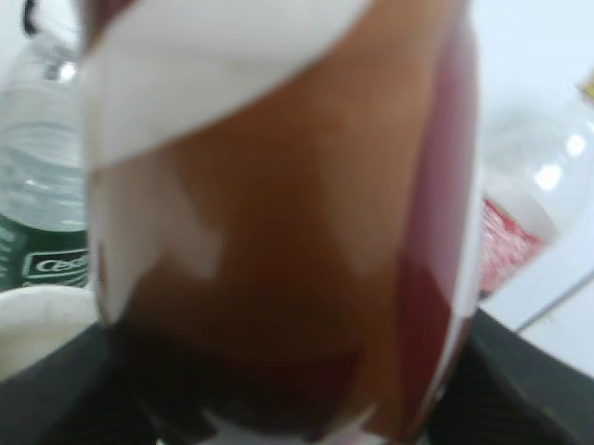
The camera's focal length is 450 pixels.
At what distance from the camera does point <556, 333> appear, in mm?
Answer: 322 mm
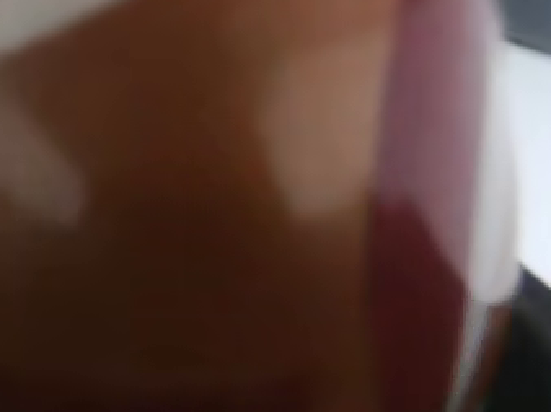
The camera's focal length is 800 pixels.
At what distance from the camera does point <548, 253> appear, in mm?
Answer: 152 mm
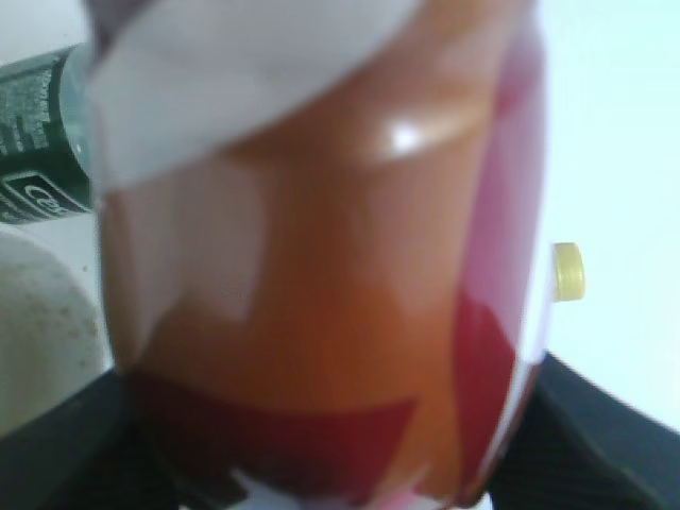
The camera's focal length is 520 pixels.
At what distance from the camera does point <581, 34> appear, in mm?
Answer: 366 mm
